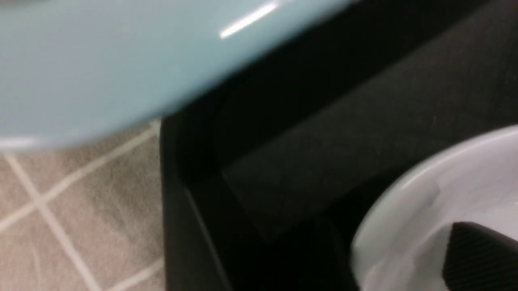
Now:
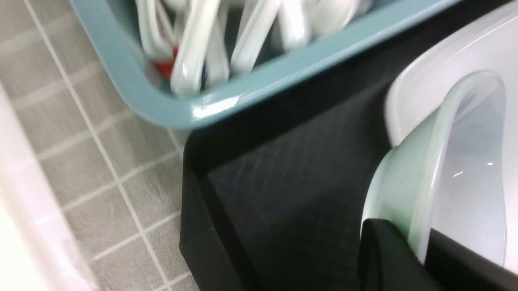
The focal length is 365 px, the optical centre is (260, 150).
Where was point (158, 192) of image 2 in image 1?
[122, 222]
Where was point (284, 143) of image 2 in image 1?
[387, 91]
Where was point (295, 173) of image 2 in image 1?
[414, 157]
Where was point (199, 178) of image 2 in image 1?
[201, 195]
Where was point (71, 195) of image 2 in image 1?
out of view
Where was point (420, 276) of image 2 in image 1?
on the gripper
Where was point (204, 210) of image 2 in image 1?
[218, 273]
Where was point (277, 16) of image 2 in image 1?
out of view
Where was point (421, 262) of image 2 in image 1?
on the gripper
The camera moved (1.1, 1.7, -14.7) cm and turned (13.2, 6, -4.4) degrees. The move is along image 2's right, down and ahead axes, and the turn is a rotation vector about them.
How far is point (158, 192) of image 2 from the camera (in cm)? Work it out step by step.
Same point in image 1: (122, 222)
Lens distortion: small
With the camera's turn undone = (122, 222) rotated by (-13.2, -6, 4.4) degrees = (54, 307)
Shift in y = 307 − 192 = 115 px
Pixels from centre = 307 − 150 = 157 px
Depth = (focal length × move down − pixels from centre × move ahead) / shift = (365 × 1.7 − 157 × (-14.7)) / 115 = (620.5 − (-2307.9)) / 115 = 2928.4 / 115 = 25.5 cm
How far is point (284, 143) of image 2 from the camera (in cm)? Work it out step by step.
Same point in image 1: (387, 91)
Lens distortion: small
With the camera's turn undone = (387, 91) rotated by (-13.2, -6, 4.4) degrees = (345, 184)
Shift in x = 345 − 284 = 61 px
Pixels from centre = 345 − 260 = 85 px
Depth = (focal length × move right − pixels from centre × move ahead) / shift = (365 × 1.1 − 85 × (-14.7)) / 61 = (401.5 − (-1249.5)) / 61 = 1651 / 61 = 27.1 cm
